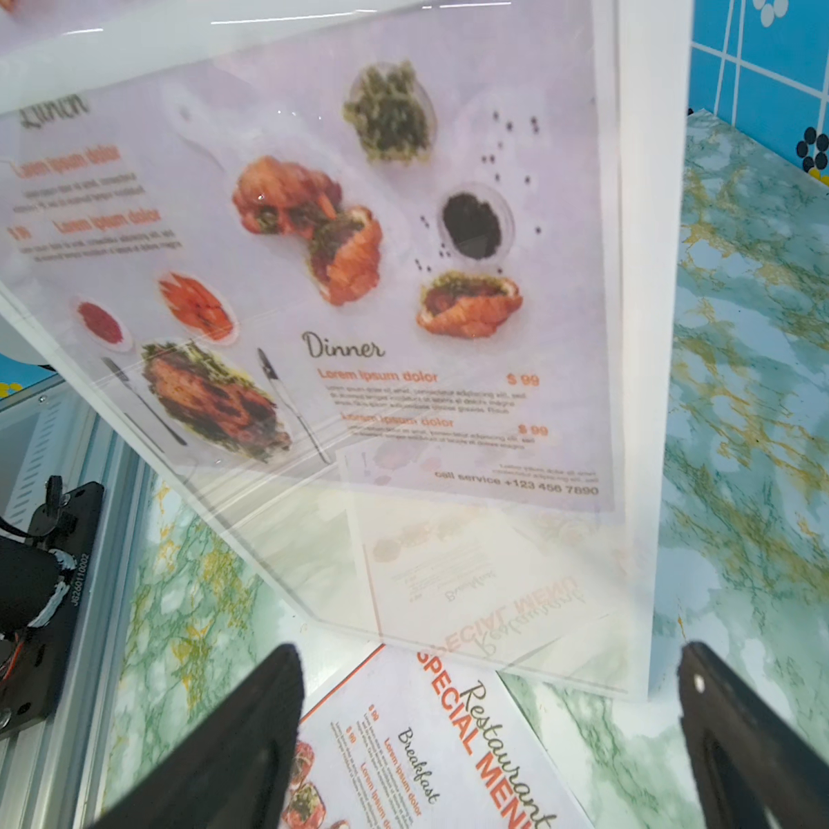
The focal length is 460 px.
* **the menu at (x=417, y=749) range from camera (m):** 0.272
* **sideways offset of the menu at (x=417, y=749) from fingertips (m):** 0.037 left
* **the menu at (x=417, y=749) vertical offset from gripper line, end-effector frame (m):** 0.202 down
